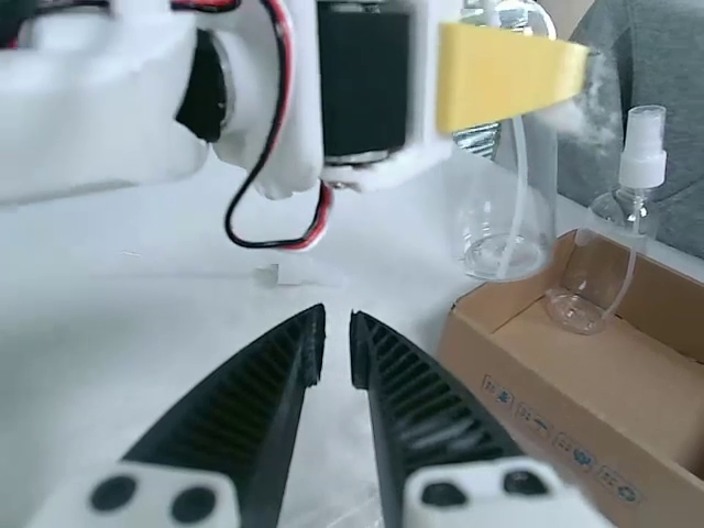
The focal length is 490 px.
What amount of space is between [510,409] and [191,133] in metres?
0.207

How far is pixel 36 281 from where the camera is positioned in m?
0.363

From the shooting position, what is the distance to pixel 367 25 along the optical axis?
113 mm

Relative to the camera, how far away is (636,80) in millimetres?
410

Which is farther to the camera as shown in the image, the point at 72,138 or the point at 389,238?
the point at 389,238

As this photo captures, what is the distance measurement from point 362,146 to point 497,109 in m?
0.044

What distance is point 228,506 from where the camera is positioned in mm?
72

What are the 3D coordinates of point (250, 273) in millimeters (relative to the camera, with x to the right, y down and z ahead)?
(-89, 7, 395)

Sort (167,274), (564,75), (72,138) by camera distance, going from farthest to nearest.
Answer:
(167,274)
(564,75)
(72,138)

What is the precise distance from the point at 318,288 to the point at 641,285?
224 mm

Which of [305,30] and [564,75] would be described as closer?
[305,30]

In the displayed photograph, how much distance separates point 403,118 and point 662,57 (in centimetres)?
36.4

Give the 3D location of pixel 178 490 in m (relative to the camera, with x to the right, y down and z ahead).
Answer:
(-0.027, 0.033, 0.073)

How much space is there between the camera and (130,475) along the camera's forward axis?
76mm

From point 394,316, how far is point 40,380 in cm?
22.6

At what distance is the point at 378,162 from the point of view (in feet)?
0.426

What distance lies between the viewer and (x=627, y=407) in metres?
0.299

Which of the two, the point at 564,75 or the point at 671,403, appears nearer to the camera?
the point at 564,75

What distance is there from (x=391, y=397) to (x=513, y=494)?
3.8cm

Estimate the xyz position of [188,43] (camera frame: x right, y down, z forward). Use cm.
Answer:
(-3.7, -4.7, 10.7)

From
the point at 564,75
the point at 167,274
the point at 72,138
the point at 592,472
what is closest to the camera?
the point at 72,138

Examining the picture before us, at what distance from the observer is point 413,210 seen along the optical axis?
50.0 cm

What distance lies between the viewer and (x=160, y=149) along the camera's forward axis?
4.34 inches
